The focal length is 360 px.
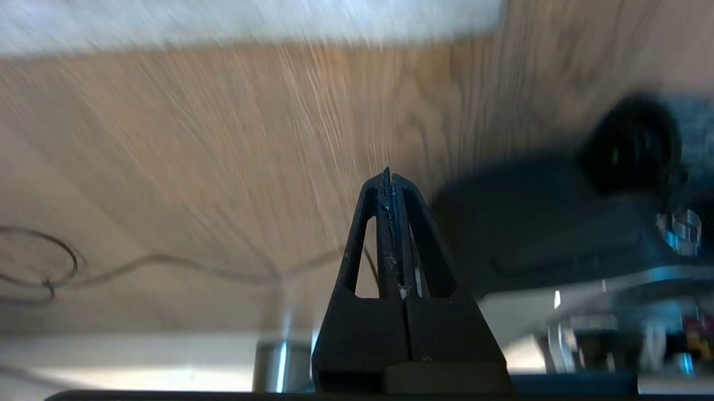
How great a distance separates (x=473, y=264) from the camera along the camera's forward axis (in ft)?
1.29

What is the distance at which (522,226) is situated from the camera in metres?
0.38

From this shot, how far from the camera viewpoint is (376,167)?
54.4cm

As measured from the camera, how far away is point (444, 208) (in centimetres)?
51.9

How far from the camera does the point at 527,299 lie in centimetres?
33.8

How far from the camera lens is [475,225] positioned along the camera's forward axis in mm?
446

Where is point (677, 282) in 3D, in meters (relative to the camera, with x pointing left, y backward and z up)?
(-0.250, -0.280, -0.057)

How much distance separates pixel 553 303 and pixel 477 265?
0.08 metres

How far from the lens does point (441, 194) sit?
55.3 cm

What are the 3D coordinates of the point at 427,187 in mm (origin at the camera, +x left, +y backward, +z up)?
(-109, -565, 33)

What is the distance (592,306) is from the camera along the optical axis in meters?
0.33

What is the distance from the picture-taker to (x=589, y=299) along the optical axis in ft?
1.03

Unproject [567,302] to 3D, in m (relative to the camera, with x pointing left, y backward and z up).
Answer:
(-0.188, -0.322, -0.083)
